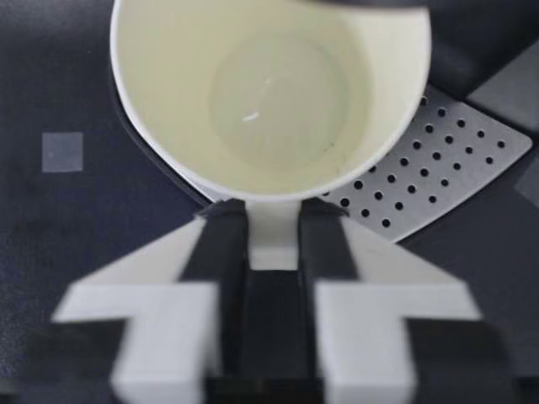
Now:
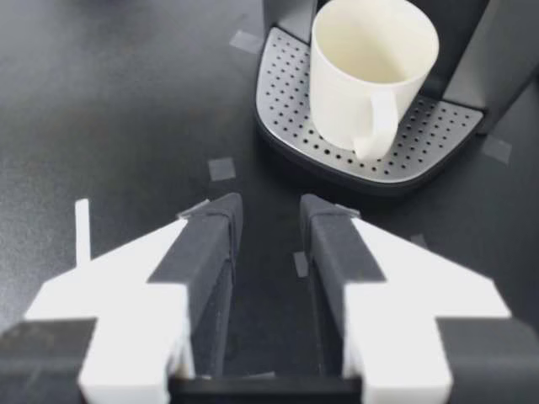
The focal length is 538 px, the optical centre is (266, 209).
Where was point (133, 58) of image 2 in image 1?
out of view
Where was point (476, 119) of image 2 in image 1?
[516, 152]
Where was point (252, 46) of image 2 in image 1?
out of view
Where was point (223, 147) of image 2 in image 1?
[70, 112]
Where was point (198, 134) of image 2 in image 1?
[32, 79]
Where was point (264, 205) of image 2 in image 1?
[117, 233]
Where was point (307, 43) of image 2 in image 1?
out of view
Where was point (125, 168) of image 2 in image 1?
out of view
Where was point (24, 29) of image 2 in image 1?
out of view
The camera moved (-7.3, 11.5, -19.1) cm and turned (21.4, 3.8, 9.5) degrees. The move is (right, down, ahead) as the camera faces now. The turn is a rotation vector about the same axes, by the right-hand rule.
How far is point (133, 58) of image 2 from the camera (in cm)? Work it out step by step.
Same point in image 1: out of view, so can't triangulate
Depth by eye ≈ 47.1 cm
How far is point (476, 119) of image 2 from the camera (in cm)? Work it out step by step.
Same point in image 1: (516, 152)
Lens distortion: small
Corrected for the turn = (516, 152) rotated by (-21.4, -3.8, -9.5) degrees = (482, 316)
Shift in y = 316 - 119 = 197 px
Pixels from centre = 316 - 209 = 107 px
Depth = (focal length * move down - pixels from centre * move ahead) / shift = (538 * 11.5 - 107 * (-19.1)) / 197 = (6187 - (-2043.7)) / 197 = 8230.7 / 197 = 41.8 cm
